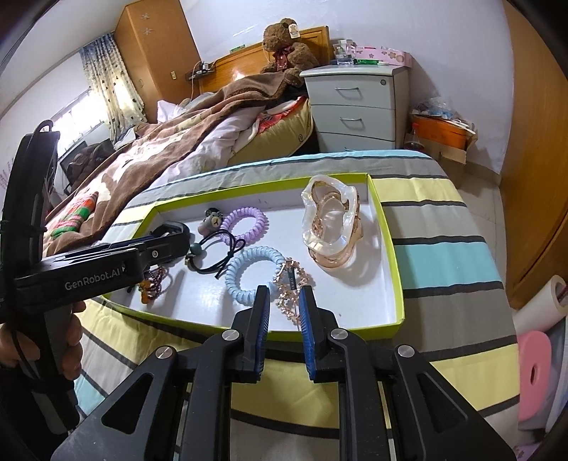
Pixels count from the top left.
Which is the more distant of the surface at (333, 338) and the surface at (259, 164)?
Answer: The surface at (259, 164).
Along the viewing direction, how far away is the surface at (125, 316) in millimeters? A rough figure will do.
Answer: 188 millimetres.
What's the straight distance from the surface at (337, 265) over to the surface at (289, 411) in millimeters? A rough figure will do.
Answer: 112 millimetres.
